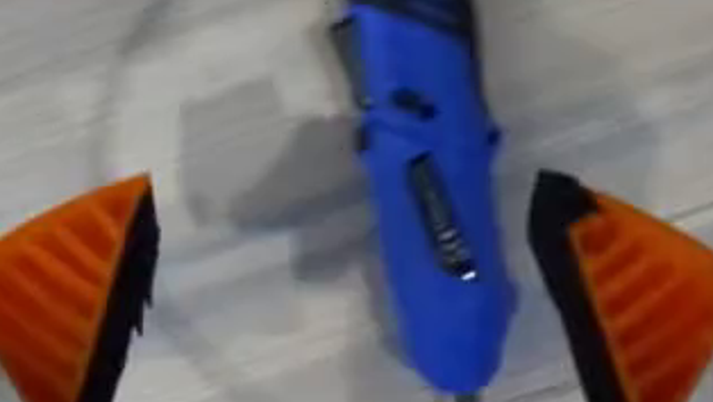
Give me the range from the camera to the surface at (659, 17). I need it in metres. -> 0.339
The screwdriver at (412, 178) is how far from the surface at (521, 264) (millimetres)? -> 80
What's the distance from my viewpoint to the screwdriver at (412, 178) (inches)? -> 11.7
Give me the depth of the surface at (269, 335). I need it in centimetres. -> 34.8
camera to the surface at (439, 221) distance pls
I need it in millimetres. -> 301
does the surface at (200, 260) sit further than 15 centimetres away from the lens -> Yes
